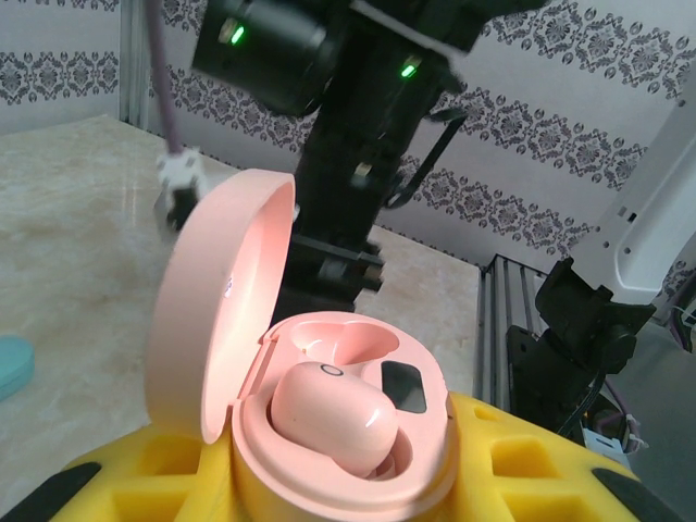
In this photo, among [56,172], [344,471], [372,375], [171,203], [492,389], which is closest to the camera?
[344,471]

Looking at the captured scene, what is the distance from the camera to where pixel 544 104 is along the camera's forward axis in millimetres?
618

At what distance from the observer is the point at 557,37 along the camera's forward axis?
0.579 m

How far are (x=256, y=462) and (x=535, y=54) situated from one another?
0.685 meters

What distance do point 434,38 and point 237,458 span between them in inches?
7.74

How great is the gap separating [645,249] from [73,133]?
2.526 feet

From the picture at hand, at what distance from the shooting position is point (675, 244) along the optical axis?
0.338 m

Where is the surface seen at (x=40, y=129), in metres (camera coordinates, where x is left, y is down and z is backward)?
(0.459, -0.206, -0.647)

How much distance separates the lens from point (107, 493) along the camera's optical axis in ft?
0.187

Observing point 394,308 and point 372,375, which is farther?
point 394,308

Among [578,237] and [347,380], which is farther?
[578,237]

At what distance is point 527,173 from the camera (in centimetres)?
66.6

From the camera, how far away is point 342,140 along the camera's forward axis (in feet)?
0.751

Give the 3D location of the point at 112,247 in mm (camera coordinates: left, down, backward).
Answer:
(249, -19, -464)

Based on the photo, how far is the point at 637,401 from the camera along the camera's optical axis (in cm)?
49.9

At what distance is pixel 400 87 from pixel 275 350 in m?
0.170

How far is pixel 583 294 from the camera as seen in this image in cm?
38.1

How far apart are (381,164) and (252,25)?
0.093 m

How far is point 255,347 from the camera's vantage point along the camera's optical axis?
9.9 centimetres

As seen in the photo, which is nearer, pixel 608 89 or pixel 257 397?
pixel 257 397

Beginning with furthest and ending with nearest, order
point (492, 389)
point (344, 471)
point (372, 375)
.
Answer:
1. point (492, 389)
2. point (372, 375)
3. point (344, 471)

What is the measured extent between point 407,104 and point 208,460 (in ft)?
0.661

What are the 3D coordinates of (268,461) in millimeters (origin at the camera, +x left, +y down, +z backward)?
(11, 29, -63)
